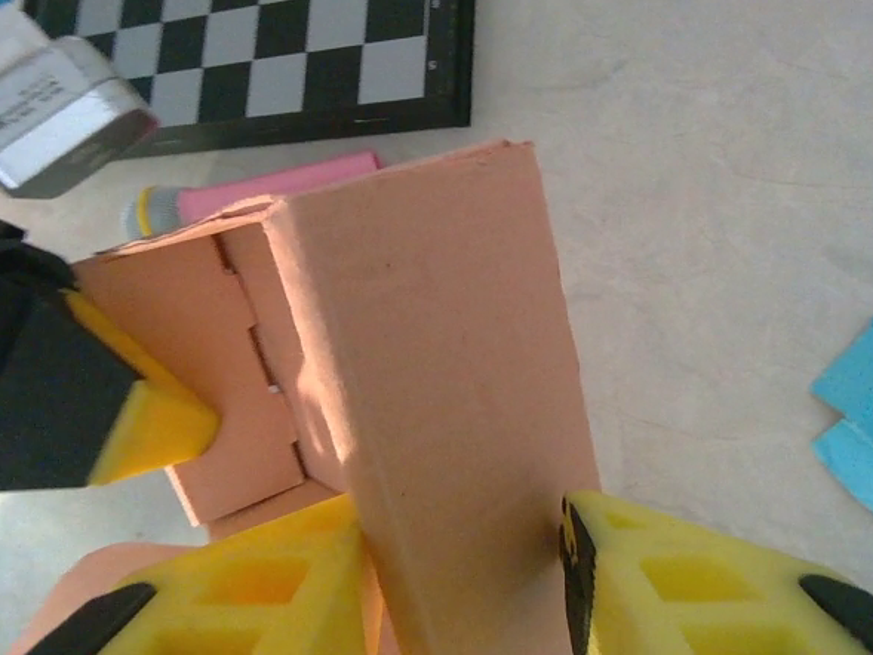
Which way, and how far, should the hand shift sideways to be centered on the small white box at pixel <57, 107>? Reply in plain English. That's 110 mm left.
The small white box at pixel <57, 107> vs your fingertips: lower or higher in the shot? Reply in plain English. In the shot, the small white box at pixel <57, 107> appears higher than the fingertips.
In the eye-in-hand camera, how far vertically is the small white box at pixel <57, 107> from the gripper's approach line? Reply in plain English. It's 51 mm up.
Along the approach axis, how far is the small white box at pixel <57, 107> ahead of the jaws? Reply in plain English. 91 mm or so.
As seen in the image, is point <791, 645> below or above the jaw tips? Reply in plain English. Point <791, 645> appears below the jaw tips in the image.
